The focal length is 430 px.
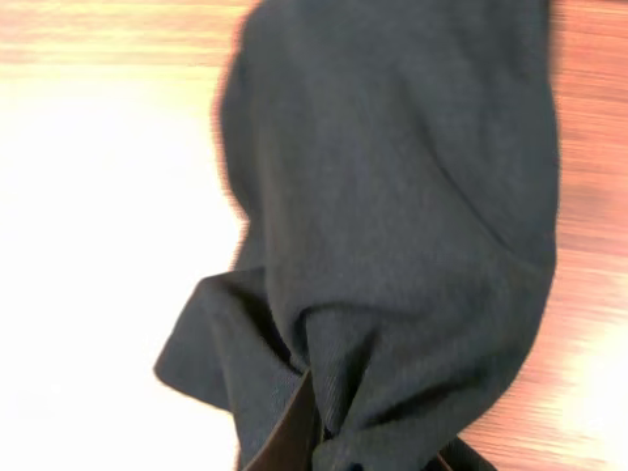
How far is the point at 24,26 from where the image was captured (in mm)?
414

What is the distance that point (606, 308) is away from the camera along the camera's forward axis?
0.293 m

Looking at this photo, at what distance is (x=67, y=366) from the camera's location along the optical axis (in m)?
0.332

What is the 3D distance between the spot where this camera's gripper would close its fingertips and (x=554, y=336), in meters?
0.262

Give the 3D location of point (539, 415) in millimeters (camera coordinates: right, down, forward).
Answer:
(158, 127, 282)

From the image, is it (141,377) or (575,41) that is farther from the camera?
(575,41)

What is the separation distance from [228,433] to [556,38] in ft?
1.356

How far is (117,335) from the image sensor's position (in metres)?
0.333

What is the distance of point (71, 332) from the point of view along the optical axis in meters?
0.338

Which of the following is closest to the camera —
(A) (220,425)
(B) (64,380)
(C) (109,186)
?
(A) (220,425)

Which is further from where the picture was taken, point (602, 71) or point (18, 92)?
point (18, 92)

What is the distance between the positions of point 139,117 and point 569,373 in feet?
1.304

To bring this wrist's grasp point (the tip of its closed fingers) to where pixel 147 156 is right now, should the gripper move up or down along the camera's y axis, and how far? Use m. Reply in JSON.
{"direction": "up", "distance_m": 0.100}

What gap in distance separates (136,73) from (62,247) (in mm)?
162

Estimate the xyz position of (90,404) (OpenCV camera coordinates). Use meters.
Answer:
(-0.161, 0.123, 0.323)

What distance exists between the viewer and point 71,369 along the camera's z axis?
33.1 centimetres

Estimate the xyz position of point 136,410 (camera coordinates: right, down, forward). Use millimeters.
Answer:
(-127, 126, 318)

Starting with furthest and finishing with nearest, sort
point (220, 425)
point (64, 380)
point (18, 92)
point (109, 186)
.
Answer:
point (18, 92) > point (109, 186) > point (64, 380) > point (220, 425)

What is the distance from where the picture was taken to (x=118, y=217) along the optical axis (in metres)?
0.356

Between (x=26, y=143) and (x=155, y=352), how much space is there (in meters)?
0.216

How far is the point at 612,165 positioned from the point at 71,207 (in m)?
0.440

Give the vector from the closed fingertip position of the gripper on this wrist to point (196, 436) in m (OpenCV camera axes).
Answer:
(-0.090, 0.109, 0.213)

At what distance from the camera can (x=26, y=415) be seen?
0.327 m

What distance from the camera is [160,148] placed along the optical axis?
367mm

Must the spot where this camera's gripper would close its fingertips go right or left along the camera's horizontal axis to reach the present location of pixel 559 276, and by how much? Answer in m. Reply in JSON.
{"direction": "right", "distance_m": 0.176}

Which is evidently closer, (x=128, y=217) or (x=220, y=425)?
(x=220, y=425)

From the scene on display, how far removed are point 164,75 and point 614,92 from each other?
387 mm
